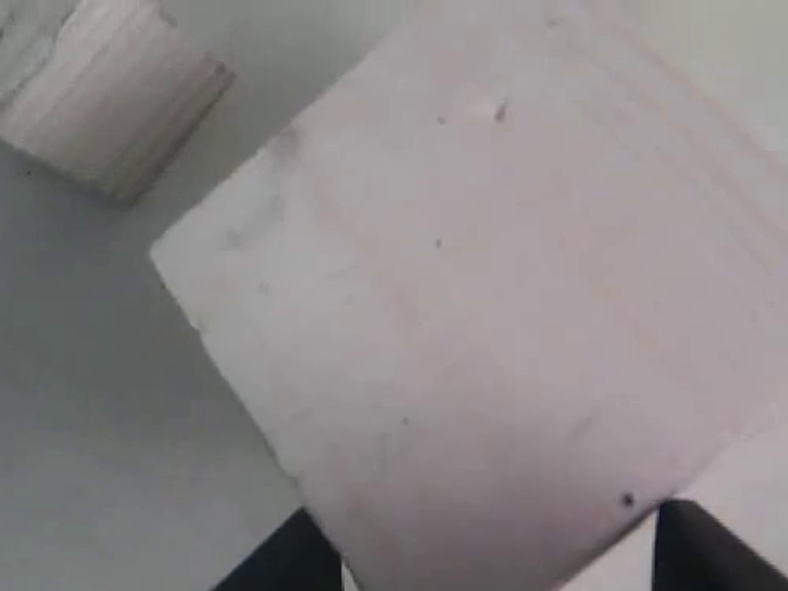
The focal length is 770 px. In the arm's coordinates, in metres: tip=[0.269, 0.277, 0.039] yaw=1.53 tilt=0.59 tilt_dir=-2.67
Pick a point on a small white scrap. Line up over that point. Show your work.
Small white scrap: pixel (102, 90)
Where the gripper would land: (497, 563)
Offset right in the picture ≈ -0.120 m
Offset up in the picture ≈ 0.111 m
Picture right, in the arm's axes = (cos(yaw), sin(yaw)) = (cos(1.53), sin(1.53)) = (0.041, 0.999)
Picture up, in the arm's axes = (-sin(yaw), cos(yaw)) = (-0.999, 0.041)
Move = offset right * picture right + offset up * picture up = -0.120 * (0.041, 0.999) + 0.111 * (-0.999, 0.041) = (-0.116, -0.115) m
Target = tip + move = (0.269, 0.277) + (-0.116, -0.115) = (0.153, 0.162) m
Length of the move = sqrt((-0.116)^2 + (-0.115)^2) = 0.163 m
Lined up before moving (within 0.02 m)? 0.163 >= 0.02, so no
